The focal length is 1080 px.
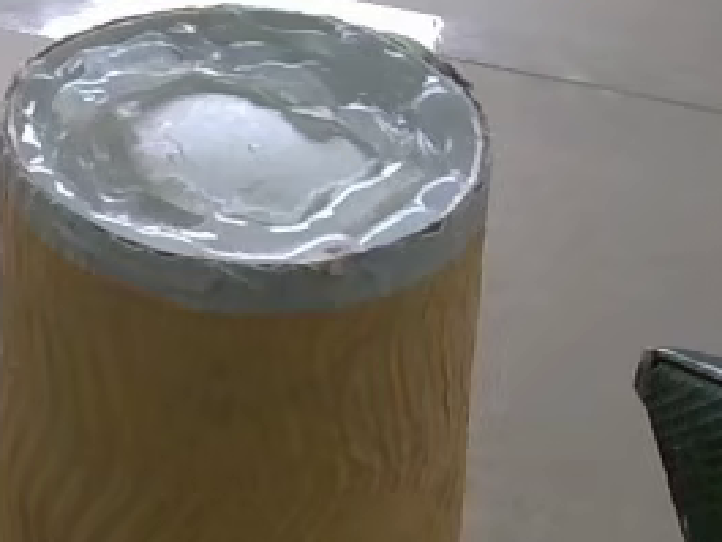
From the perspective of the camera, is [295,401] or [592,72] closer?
[295,401]

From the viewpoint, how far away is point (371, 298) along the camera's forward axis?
109mm

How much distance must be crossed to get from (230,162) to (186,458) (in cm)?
3.1

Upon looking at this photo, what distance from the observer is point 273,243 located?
0.105 meters

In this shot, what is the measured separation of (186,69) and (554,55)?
19.0 cm

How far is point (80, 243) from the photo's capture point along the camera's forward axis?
0.106m

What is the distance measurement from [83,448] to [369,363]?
33 millimetres

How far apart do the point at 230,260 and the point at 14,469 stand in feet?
0.152

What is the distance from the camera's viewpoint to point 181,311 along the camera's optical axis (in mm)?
105

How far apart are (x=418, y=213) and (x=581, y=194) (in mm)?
144

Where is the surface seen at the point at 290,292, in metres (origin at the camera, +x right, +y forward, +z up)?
(-0.007, 0.104, -0.002)

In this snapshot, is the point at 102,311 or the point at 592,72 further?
the point at 592,72

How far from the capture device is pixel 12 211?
4.47 inches

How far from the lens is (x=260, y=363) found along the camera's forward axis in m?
0.108

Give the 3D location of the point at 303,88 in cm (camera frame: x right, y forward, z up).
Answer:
(-0.7, 12.6, 2.1)

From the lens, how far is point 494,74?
0.953 feet

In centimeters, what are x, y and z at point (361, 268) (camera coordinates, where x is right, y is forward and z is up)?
(0.0, 10.6, 0.0)

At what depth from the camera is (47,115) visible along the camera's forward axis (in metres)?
0.117

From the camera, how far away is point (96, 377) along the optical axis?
0.365 ft

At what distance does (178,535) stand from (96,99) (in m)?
0.049
